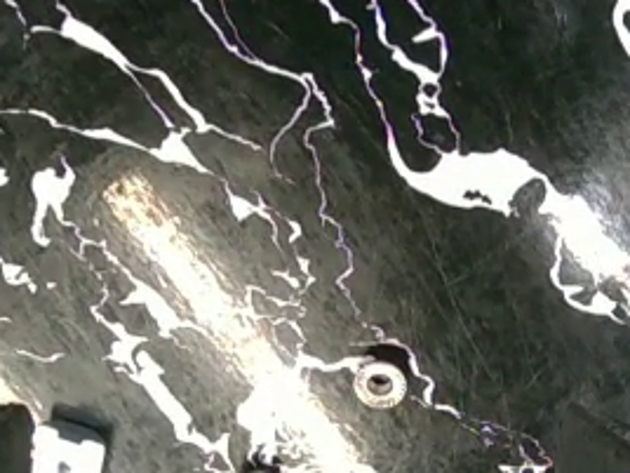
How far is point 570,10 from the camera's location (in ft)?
0.652

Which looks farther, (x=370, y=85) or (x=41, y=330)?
(x=41, y=330)

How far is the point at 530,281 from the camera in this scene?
22.1 centimetres

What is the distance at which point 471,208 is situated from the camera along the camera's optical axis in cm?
21.7

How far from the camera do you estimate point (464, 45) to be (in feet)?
0.669

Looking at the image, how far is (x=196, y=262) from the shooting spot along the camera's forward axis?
230mm

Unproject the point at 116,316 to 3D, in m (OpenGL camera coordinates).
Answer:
(-0.052, -0.021, -0.238)

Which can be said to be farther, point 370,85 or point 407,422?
point 407,422

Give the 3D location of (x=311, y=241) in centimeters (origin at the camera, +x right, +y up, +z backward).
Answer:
(-0.1, -0.1, -22.4)

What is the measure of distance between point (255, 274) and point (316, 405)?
40 millimetres

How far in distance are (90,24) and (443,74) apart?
0.263 feet

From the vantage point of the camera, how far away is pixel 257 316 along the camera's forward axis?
9.19 inches

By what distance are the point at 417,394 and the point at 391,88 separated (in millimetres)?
79

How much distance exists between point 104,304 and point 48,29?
0.228 ft

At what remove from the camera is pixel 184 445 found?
0.251m

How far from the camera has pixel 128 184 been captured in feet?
0.736

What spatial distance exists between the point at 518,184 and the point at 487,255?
0.061ft

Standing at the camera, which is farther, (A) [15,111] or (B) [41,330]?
(B) [41,330]

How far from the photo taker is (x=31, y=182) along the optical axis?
0.745ft

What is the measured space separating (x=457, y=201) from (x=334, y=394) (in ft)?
0.200

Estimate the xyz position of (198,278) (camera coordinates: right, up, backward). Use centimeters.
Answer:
(-2.9, -1.1, -23.2)
